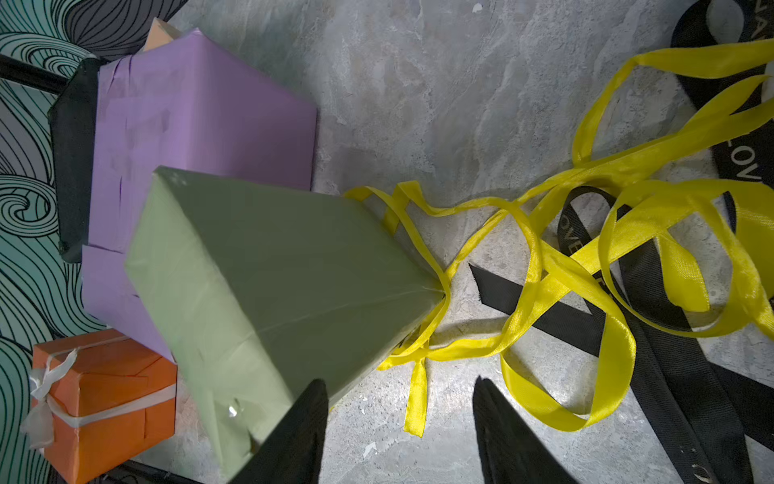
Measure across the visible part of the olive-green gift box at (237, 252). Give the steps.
Actual size ≈ 13.4 cm
Opposite edges: (176, 169), (343, 395)
Apparent size = √((343 − 176)² + (395 − 169)²) = 281 px
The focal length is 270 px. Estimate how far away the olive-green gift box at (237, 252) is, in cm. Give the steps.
Distance = focal length × actual size ÷ apparent size = 270 × 13.4 ÷ 281 = 12.9 cm
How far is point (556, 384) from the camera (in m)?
0.211
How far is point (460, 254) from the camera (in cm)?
24.0
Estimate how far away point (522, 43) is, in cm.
22.8
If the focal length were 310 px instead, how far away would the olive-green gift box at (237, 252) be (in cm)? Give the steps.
Distance = focal length × actual size ÷ apparent size = 310 × 13.4 ÷ 281 = 14.8 cm
